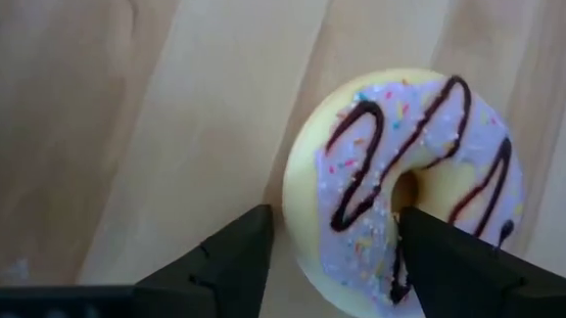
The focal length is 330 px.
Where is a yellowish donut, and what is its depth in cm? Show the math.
Position in the image: (403, 143)
Edge pixels: (304, 272), (486, 104)
Apparent size = √((486 - 304)² + (272 - 104)²) = 248 px
Real size ≈ 7.6 cm
Distance from the camera = focal length · real size / apparent size = 330 · 7.6 / 248 = 10.1 cm
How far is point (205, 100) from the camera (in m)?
0.099
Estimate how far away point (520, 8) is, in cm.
14.0
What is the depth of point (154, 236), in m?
0.096
